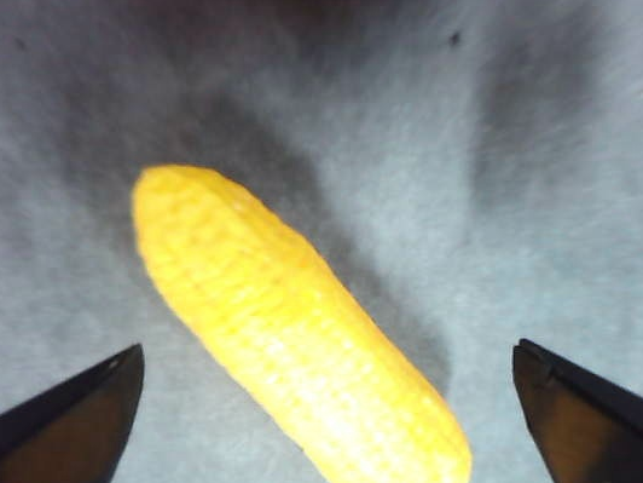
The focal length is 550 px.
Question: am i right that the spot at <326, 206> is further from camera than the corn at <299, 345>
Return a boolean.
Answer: True

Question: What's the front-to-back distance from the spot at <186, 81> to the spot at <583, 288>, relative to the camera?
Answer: Around 3.2 cm.

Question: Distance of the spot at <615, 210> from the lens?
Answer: Around 18.6 cm.

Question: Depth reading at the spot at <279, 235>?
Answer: Around 14.4 cm.

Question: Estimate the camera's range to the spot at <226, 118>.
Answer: Around 16.3 cm.

